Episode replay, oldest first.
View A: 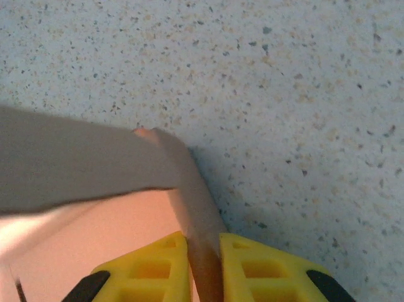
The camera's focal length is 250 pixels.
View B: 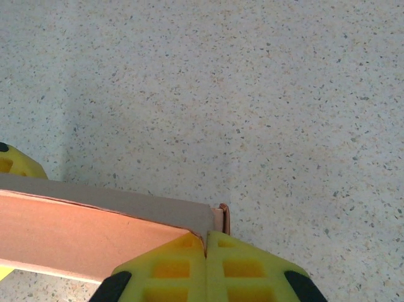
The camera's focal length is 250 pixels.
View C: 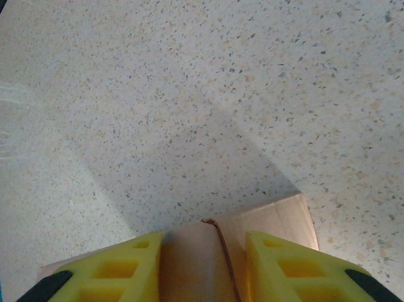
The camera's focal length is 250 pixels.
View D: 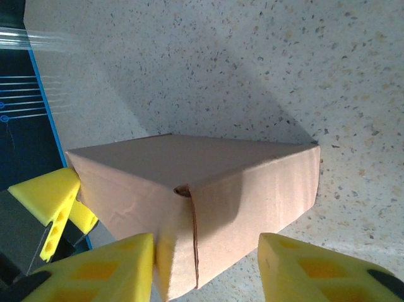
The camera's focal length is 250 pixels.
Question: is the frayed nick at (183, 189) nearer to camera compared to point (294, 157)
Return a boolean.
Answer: True

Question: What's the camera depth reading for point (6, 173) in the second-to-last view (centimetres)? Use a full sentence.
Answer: The depth of point (6, 173) in the second-to-last view is 47.3 centimetres.

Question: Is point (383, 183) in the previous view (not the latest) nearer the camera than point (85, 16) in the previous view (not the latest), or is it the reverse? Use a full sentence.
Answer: Between point (85, 16) in the previous view (not the latest) and point (383, 183) in the previous view (not the latest), the nearer to the camera turns out to be point (383, 183) in the previous view (not the latest).

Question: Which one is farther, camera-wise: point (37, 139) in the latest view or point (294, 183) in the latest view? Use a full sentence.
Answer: Of point (37, 139) in the latest view and point (294, 183) in the latest view, the more remote from the camera is point (37, 139) in the latest view.

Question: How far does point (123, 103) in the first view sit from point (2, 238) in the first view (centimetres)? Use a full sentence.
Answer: Going straight from point (2, 238) in the first view to point (123, 103) in the first view covers 13.3 centimetres.

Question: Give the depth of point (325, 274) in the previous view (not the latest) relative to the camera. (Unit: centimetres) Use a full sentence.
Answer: Along the camera's viewing axis, point (325, 274) in the previous view (not the latest) is 6.4 centimetres out.

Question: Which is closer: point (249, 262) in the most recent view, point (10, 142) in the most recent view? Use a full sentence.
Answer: Out of point (249, 262) in the most recent view and point (10, 142) in the most recent view, closest to the camera is point (249, 262) in the most recent view.

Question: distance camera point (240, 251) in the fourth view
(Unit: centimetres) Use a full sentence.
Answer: The photo places point (240, 251) in the fourth view at a depth of 11.0 centimetres.

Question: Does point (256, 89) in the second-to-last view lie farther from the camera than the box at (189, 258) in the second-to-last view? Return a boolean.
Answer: True

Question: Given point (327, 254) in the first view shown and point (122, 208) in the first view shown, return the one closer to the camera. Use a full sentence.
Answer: The nearer to the camera, of point (327, 254) in the first view shown and point (122, 208) in the first view shown, is point (327, 254) in the first view shown.

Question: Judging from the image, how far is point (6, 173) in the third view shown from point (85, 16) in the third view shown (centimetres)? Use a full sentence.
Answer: The actual distance between point (6, 173) in the third view shown and point (85, 16) in the third view shown is close to 35.6 centimetres.

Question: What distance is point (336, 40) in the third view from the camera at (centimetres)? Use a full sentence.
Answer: The scene depth at point (336, 40) in the third view is 15.1 centimetres.

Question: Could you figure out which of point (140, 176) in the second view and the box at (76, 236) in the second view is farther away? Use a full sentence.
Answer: Depth comparison of point (140, 176) in the second view and the box at (76, 236) in the second view: the farther is point (140, 176) in the second view.

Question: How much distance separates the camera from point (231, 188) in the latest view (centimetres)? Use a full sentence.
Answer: The depth of point (231, 188) in the latest view is 9.7 centimetres.

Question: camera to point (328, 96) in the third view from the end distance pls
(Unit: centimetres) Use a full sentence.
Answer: From the lens, point (328, 96) in the third view from the end is about 23.3 centimetres away.

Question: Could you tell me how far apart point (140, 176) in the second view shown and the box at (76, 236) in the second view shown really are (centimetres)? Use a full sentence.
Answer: The distance separating point (140, 176) in the second view shown and the box at (76, 236) in the second view shown is roughly 13.1 centimetres.

